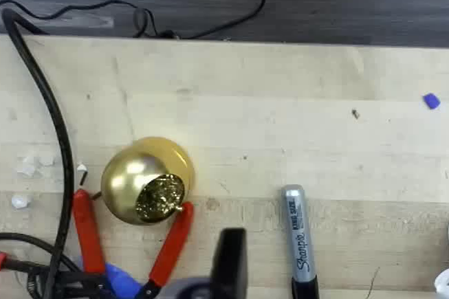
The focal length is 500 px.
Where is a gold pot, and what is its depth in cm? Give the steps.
Location: (147, 179)
Edges: (107, 208), (187, 155)
Span in pixels = √((187 − 107)² + (208 − 155)²) = 96 px
Real span ≈ 8.0 cm
Distance = focal length × real span / span in pixels = 500 × 8.0 / 96 = 41.7 cm
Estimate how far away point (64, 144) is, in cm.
43.2
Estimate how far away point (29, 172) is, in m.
0.455
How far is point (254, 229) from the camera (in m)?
0.474
